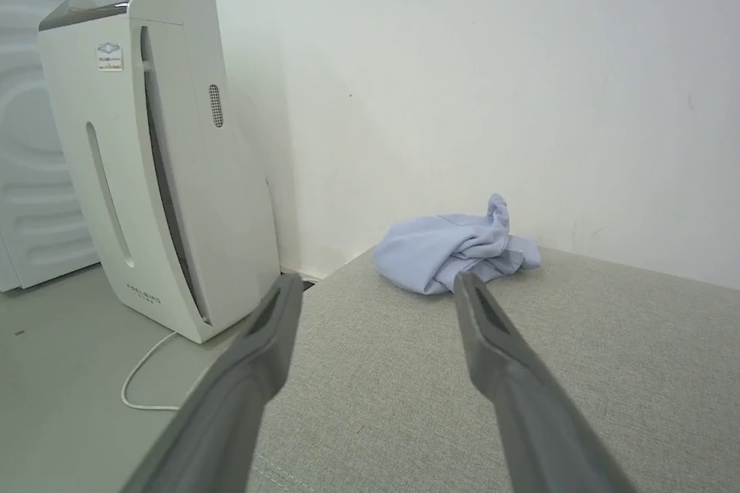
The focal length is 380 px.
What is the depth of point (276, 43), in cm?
92.9
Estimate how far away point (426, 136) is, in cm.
81.4
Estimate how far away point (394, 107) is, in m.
0.829
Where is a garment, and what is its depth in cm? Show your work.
Location: (432, 247)
Edges: (377, 268), (508, 232)
Size in pixels = √((508 - 377)² + (268 - 232)²) = 136 px
True size ≈ 16.1 cm
Depth = focal length · true size / size in pixels = 380 · 16.1 / 136 = 45.0 cm
